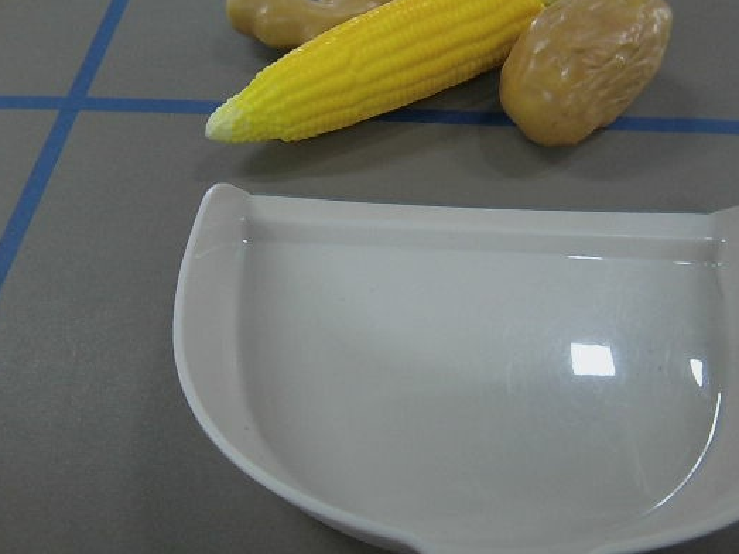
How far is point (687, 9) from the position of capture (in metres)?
0.38

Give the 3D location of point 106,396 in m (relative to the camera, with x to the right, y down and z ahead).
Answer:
(-0.104, 0.047, 0.263)

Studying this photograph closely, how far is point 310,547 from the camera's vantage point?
0.23 metres

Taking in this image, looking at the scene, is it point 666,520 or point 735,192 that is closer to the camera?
point 666,520

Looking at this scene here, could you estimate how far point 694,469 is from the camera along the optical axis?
9.29 inches

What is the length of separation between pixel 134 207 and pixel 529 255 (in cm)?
18.5

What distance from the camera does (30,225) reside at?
31.2cm

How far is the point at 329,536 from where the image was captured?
0.23 m

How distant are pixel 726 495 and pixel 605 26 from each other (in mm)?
205

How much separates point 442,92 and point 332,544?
23.4cm

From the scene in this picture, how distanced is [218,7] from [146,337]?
22.3 cm

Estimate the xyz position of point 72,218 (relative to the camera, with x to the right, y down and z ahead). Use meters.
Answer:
(-0.139, -0.027, 0.314)

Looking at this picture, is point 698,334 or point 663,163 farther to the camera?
point 663,163

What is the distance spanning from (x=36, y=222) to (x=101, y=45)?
0.13 metres

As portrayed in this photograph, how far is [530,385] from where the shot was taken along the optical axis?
0.26 meters

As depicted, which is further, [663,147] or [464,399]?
[663,147]

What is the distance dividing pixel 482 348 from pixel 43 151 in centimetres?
24.1

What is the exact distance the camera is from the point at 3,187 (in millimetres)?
326

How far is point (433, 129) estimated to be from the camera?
0.34 m

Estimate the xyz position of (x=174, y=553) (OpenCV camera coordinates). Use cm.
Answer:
(-6.8, 9.6, 22.9)

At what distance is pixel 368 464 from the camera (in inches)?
9.55

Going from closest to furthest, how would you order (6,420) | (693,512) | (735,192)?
(693,512) < (6,420) < (735,192)

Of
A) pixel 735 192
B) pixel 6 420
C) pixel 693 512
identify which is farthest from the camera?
pixel 735 192
